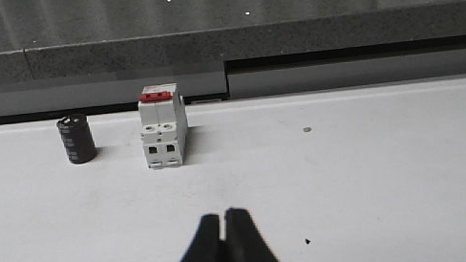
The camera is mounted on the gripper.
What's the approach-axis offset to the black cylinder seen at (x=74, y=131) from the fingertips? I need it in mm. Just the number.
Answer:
342
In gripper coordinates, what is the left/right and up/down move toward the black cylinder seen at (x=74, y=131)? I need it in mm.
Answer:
left: 153, down: 107
